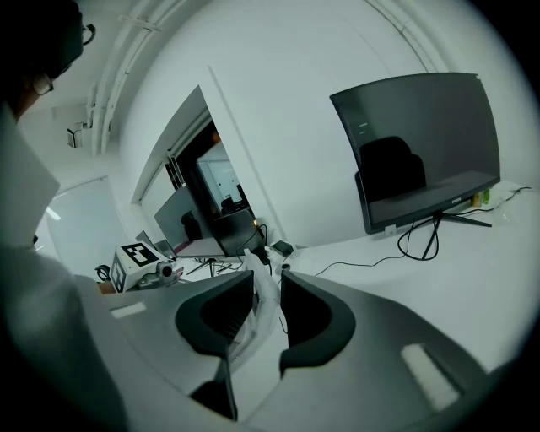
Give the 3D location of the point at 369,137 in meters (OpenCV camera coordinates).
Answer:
(0.235, -0.172, 0.227)

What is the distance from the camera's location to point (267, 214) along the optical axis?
631mm

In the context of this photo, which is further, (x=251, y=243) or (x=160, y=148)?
(x=160, y=148)

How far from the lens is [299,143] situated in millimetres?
486

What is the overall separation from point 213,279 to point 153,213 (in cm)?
215.3

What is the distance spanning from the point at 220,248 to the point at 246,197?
278mm

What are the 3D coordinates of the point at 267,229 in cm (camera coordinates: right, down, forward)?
(-0.9, 9.1, 65.3)

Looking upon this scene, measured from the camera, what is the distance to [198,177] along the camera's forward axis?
109.5cm

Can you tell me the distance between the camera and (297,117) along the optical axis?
449 mm

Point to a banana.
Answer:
(263, 299)

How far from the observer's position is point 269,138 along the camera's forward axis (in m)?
0.518

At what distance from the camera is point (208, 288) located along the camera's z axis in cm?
6.5

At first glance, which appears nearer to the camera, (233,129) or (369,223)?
(369,223)

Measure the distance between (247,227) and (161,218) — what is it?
627 millimetres

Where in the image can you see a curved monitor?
[422,152]

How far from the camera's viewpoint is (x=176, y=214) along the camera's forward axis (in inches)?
22.79

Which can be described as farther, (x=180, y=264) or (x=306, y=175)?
(x=180, y=264)

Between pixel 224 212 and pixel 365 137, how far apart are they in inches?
43.10

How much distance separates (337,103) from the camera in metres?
0.224
